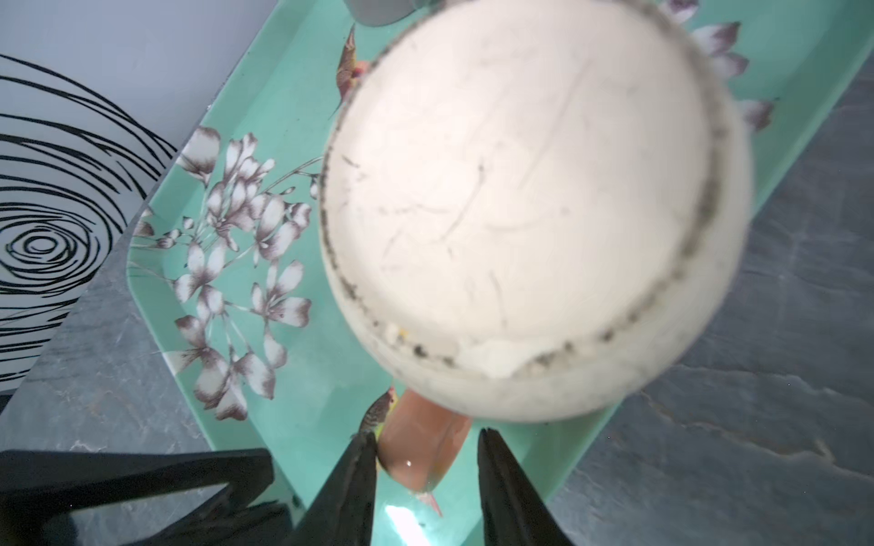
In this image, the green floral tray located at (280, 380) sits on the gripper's left.
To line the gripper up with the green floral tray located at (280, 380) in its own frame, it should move 82 mm left and 43 mm down.
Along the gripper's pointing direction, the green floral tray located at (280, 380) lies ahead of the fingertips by 69 mm.
